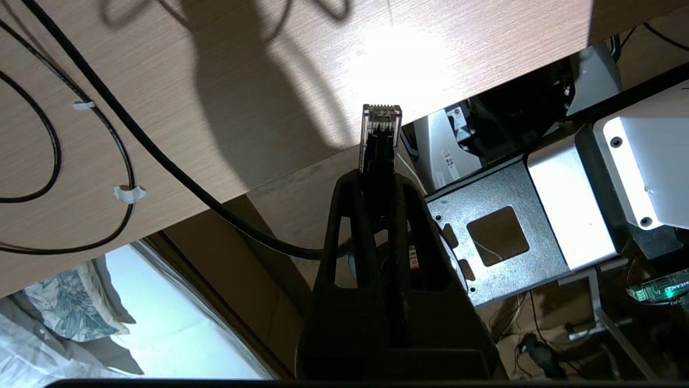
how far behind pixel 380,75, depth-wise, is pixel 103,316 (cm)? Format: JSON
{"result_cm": 51.7}
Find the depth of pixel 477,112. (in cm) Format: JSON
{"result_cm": 91.9}
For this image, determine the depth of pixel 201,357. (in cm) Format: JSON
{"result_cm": 108.2}
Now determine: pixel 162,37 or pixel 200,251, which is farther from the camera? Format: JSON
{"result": "pixel 200,251"}
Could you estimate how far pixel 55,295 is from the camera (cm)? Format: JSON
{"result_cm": 76.0}
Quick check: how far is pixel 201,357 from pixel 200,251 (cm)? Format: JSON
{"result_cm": 33.1}
